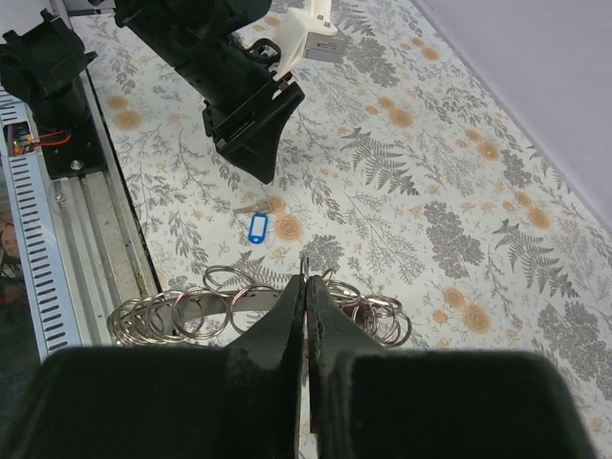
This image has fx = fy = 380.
### What's the distance from my viewpoint to the point at 429,186?
60.7cm

### Tell me the distance from the viewpoint to the point at 415,122.
67.1cm

### Where along the depth axis is the point at 373,69, counting from the camera?
71.7cm

### In three-dimensional space, how far apart are the point at 259,183 and the point at 302,32?
25.8cm

### The point at 259,183 — depth?
54.7cm

### From where this photo was taken, how far away is the point at 379,107?
67.1cm

### What's the front-to-back distance from the point at 302,32 to the point at 224,163, relative to the camera?
23.2cm

